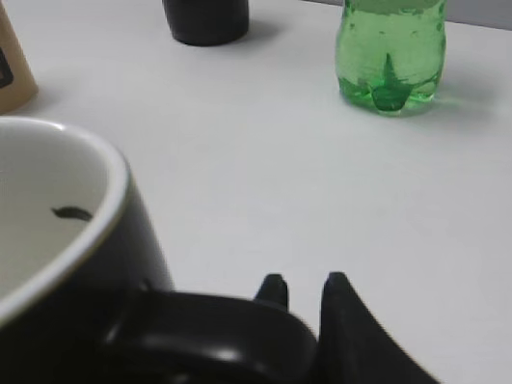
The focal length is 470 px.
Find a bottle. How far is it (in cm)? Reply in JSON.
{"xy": [390, 42], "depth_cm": 22.1}
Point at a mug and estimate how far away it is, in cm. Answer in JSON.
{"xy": [99, 338], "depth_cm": 6.5}
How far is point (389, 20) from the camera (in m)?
0.216
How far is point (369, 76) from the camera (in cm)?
23.3
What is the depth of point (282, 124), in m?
0.243
